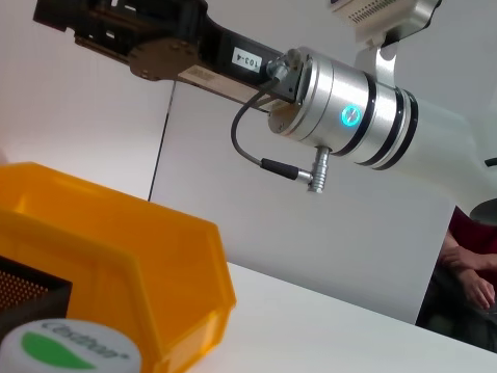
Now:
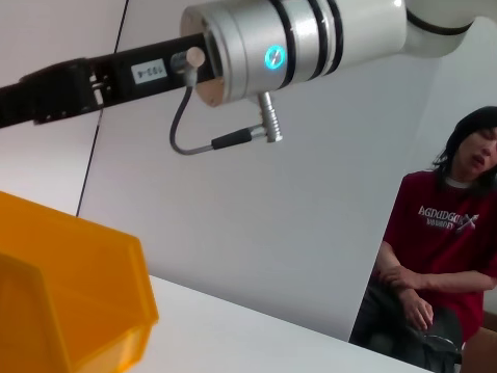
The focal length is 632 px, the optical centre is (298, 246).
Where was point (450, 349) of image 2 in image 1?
out of view
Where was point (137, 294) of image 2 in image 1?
[216, 279]
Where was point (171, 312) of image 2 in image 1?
[241, 295]
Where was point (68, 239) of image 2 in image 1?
[150, 226]
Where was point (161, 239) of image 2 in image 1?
[229, 224]
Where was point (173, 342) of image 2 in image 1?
[246, 325]
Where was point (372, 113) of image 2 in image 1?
[440, 93]
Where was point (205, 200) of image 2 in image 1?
[271, 184]
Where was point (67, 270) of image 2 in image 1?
[149, 256]
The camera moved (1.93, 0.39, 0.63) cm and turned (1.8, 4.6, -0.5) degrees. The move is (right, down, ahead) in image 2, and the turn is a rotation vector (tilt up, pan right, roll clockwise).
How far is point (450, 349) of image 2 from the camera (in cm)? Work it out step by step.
In image 1: out of view, so can't triangulate
Depth by eye ≈ 194.2 cm
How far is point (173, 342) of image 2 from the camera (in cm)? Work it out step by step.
In image 1: (246, 325)
Lens distortion: small
Corrected for the turn = (246, 325) rotated by (-1.8, -4.6, 0.5) degrees = (193, 345)
Shift in x = 193 − 173 = 20 px
Pixels from centre = 193 − 298 = -105 px
Depth = (focal length × move right − pixels from centre × move ahead) ÷ shift = (632 × 1.93 − (-105) × 0.63) ÷ 20 = (1219.76 − (-66.15)) ÷ 20 = 1285.91 ÷ 20 = 64.3 cm
